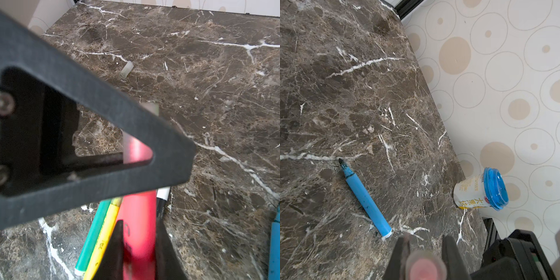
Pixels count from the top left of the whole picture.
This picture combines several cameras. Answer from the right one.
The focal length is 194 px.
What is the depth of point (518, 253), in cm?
13.0
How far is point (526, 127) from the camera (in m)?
0.57
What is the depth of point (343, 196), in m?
0.25
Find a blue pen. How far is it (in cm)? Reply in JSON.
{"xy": [365, 199], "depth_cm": 26.0}
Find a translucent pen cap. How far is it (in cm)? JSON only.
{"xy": [425, 276], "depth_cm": 6.8}
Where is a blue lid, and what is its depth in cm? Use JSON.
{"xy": [496, 189], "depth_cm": 43.5}
